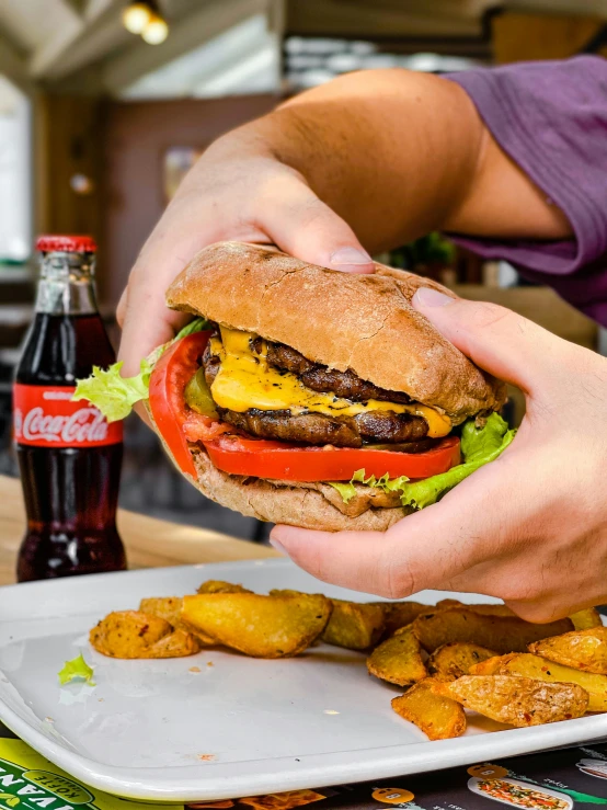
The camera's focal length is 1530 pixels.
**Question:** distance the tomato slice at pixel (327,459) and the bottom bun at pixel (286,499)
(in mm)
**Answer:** Around 24 mm

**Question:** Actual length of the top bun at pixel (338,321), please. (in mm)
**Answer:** Around 125 mm

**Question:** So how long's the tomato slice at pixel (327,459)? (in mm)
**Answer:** Around 92 mm

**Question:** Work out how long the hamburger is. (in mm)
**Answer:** Around 159 mm

